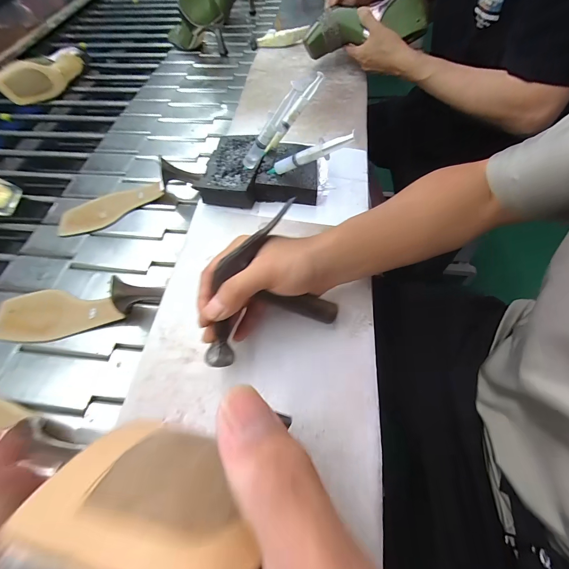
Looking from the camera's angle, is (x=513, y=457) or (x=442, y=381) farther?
(x=442, y=381)

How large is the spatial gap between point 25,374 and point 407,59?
73.8 cm

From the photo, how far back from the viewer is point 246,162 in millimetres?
420

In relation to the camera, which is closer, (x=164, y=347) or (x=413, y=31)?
(x=164, y=347)

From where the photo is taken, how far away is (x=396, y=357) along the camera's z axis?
504 mm

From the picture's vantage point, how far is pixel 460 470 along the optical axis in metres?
0.429

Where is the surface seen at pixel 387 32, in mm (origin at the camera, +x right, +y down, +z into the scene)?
(191, -466, 515)

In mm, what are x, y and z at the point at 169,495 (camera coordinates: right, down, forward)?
(-35, 65, 101)

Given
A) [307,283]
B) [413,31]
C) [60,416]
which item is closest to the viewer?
[307,283]

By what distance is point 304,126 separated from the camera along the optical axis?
0.523 metres

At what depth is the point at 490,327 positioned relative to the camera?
45.4 cm

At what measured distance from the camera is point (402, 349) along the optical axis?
0.503m

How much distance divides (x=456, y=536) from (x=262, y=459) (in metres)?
0.456

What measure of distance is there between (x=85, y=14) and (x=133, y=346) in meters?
1.397

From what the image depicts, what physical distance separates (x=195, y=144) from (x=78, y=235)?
278 millimetres

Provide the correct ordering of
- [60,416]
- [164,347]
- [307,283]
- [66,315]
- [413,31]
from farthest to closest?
[413,31] > [66,315] > [60,416] > [164,347] > [307,283]

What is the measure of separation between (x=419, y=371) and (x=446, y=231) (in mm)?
257

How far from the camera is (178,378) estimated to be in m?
0.329

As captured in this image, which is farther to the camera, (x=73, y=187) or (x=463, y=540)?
(x=73, y=187)

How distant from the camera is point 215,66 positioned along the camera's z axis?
80.9cm

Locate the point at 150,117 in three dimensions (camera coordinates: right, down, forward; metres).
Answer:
(-0.304, -0.383, 0.688)

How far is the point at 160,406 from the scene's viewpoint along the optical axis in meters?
0.315

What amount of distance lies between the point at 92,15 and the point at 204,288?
1.451m
